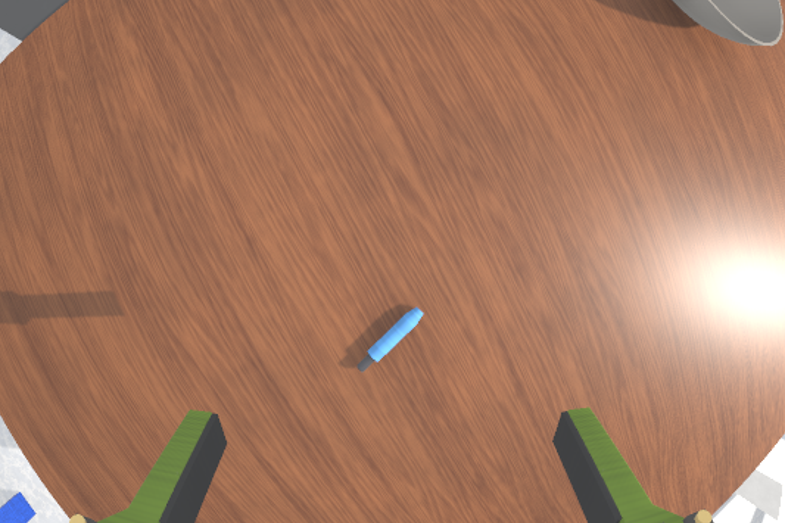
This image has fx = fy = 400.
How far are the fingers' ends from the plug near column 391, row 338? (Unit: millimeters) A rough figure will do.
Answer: 107 mm
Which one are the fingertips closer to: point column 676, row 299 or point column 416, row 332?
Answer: point column 416, row 332
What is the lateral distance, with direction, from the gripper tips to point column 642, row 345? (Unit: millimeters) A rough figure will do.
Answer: right by 186 mm
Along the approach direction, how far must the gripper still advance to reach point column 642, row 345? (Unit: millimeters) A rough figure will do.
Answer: 124 mm
